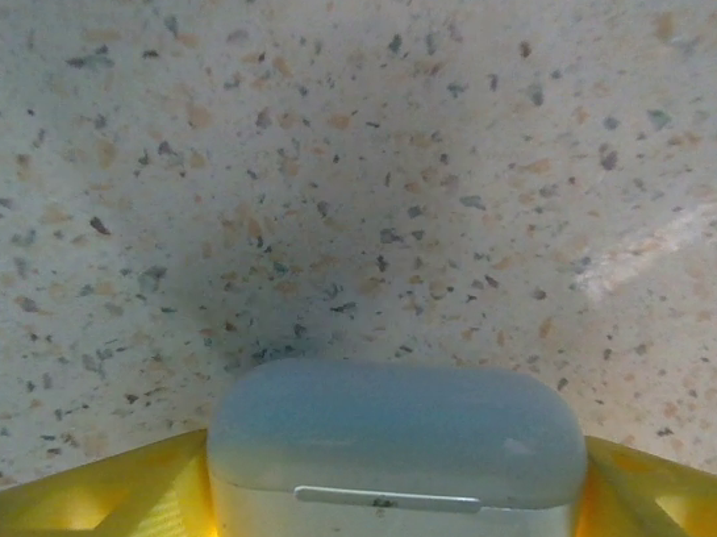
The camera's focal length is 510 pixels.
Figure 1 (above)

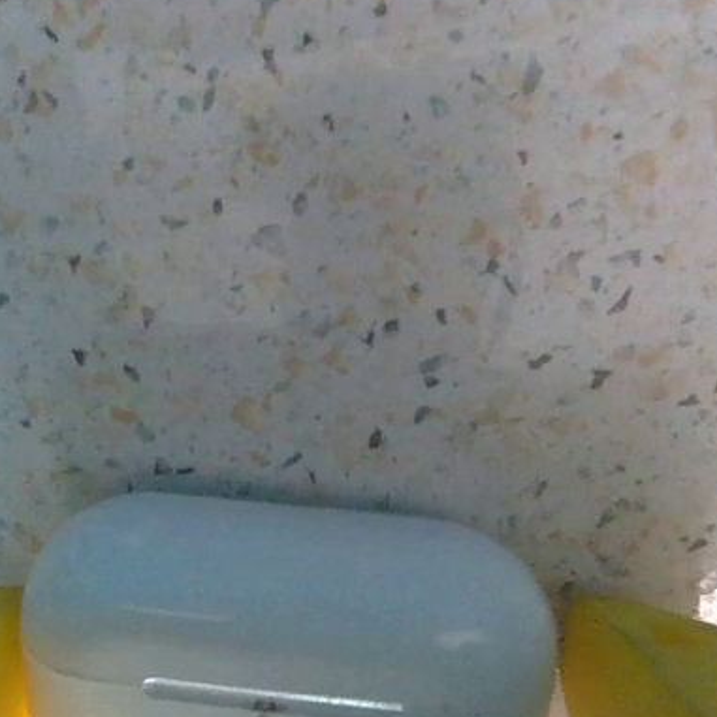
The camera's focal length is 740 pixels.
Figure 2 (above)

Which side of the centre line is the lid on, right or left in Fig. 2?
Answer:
left
